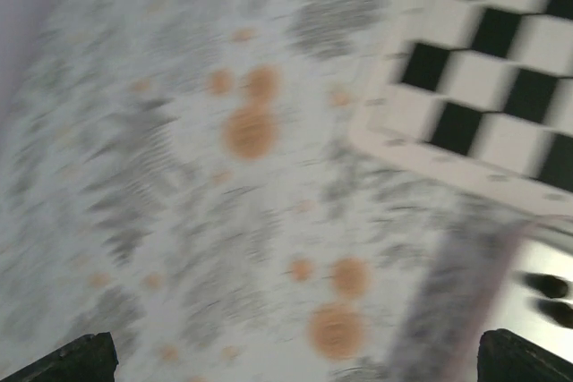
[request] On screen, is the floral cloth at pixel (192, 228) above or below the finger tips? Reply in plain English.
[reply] The floral cloth at pixel (192, 228) appears above the finger tips in the picture.
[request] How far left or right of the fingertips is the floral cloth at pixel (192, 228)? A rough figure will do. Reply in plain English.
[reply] 86 mm to the left to line up with the floral cloth.
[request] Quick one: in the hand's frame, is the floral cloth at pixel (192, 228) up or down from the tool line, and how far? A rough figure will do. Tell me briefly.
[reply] The gripper should go 80 mm down.
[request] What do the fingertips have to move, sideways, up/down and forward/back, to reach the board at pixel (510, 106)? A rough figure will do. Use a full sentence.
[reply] 152 mm to the right, 26 mm up and 205 mm forward to get there.
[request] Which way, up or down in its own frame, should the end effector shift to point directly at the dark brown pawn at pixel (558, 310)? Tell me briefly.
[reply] Move down.
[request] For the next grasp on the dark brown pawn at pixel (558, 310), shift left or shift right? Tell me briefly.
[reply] For the dark brown pawn at pixel (558, 310), it's right.
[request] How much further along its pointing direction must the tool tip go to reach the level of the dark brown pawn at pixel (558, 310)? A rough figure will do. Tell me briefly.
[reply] Something like 130 mm.
